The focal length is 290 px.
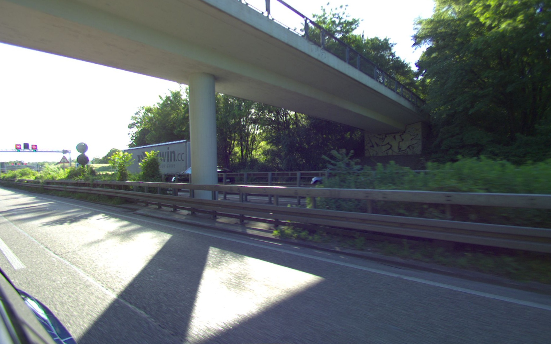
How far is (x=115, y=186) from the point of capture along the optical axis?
608 inches

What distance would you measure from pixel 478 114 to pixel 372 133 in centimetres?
883

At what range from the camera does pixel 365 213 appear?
5.15 meters

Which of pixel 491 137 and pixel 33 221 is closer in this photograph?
pixel 33 221

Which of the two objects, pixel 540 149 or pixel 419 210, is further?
pixel 540 149

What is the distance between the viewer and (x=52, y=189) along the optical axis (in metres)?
23.1

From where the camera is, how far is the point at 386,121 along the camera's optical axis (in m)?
23.0

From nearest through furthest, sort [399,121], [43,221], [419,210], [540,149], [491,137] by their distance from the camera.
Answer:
[419,210], [43,221], [540,149], [491,137], [399,121]

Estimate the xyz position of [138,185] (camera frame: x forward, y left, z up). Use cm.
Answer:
(1269, 588, -62)

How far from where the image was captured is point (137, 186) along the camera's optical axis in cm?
1282

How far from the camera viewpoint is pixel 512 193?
4692 mm

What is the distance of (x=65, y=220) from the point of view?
9.93 m

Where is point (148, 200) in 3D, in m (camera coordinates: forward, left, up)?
(11.50, 4.94, -1.14)

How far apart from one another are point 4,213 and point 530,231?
16.6m

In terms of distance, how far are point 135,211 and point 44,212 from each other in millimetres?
3944

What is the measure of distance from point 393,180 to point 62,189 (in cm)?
2329

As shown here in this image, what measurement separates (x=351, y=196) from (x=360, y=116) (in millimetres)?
15731

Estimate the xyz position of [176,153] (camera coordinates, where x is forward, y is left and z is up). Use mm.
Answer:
(25484, 8411, 1505)

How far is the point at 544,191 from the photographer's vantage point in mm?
4167

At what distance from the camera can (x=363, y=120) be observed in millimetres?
21677

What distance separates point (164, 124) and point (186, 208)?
35.9 metres

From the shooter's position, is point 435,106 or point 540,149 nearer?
point 540,149

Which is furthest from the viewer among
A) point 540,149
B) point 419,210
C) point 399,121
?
point 399,121
